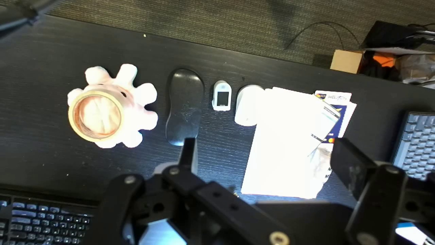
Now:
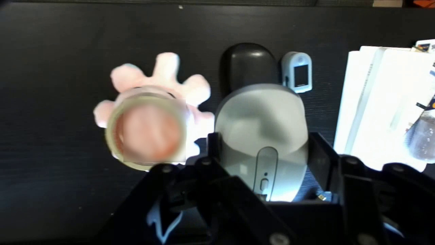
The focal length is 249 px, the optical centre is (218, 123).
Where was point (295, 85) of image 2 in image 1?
[217, 104]
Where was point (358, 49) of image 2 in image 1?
[271, 88]
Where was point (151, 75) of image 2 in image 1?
[115, 77]
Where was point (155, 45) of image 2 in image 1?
[124, 58]
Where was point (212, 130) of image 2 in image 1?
[154, 126]
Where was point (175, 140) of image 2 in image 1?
[117, 125]
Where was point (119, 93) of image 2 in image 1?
[87, 85]
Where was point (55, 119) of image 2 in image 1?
[39, 94]
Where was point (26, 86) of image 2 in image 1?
[23, 67]
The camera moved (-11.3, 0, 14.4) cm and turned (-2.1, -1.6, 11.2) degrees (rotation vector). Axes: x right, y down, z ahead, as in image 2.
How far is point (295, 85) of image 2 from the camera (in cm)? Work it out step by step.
In image 1: (217, 104)
Lens distortion: small
Without the rotation = (217, 104) rotated by (2.1, 1.6, -11.2) degrees = (219, 95)
Parallax in x = 219 - 295 = -76 px
Pixels from centre = 219 - 218 = 1 px
Depth = (focal length * move right - pixels from centre * move ahead) / parallax = (249 * (-11.3) - 1 * 14.4) / (-76) = (-2813.7 - 14.4) / (-76) = -2828.1 / (-76) = 37.2 cm
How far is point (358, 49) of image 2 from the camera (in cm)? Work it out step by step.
In image 1: (271, 88)
Lens distortion: small
Without the rotation = (271, 88) rotated by (2.1, 1.6, -11.2) degrees = (270, 68)
Parallax in x = 270 - 358 = -88 px
Pixels from centre = 270 - 218 = 52 px
Depth = (focal length * move right - pixels from centre * move ahead) / parallax = (249 * (-11.3) - 52 * 14.4) / (-88) = (-2813.7 - 748.8) / (-88) = -3562.5 / (-88) = 40.5 cm
